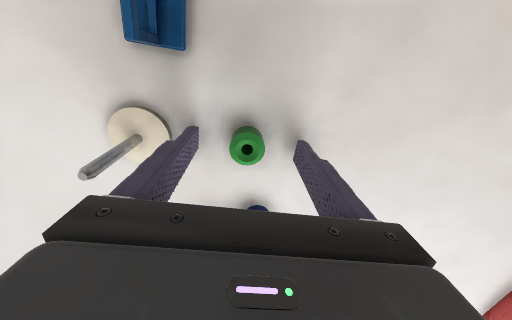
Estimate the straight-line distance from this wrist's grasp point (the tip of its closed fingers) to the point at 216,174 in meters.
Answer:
0.058

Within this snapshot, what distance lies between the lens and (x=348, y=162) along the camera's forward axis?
234 millimetres

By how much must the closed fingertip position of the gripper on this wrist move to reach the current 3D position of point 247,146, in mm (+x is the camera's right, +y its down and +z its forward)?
(-1, 2, 10)

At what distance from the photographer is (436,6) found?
0.554ft

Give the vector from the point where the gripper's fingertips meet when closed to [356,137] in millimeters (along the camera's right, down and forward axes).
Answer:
(121, -8, 12)

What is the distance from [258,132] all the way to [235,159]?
37 mm

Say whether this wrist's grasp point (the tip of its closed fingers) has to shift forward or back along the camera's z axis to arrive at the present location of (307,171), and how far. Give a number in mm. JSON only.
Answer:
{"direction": "back", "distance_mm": 38}

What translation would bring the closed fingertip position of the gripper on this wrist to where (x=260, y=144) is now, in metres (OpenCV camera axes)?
(0.013, 0.002, -0.015)

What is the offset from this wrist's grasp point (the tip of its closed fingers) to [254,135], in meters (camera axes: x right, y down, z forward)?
(0.007, -0.007, -0.018)

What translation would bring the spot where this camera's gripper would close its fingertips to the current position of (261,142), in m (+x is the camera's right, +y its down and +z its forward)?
(0.014, 0.000, -0.015)

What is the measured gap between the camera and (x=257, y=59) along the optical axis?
181 mm

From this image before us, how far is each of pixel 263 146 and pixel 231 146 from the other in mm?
32

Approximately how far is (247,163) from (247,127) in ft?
0.123

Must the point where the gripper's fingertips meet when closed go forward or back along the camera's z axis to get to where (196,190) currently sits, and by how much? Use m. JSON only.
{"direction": "forward", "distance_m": 0.035}

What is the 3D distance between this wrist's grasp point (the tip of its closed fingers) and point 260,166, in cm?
3.7

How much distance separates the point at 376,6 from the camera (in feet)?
0.548

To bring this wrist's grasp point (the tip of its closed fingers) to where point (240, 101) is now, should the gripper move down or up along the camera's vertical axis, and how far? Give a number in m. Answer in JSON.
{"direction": "up", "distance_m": 0.042}

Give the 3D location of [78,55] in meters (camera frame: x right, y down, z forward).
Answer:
(-0.157, -0.093, 0.174)

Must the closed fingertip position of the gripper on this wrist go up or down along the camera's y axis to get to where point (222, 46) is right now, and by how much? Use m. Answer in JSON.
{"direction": "up", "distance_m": 0.084}

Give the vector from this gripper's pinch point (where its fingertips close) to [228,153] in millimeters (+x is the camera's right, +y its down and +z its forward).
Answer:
(-23, 10, 15)
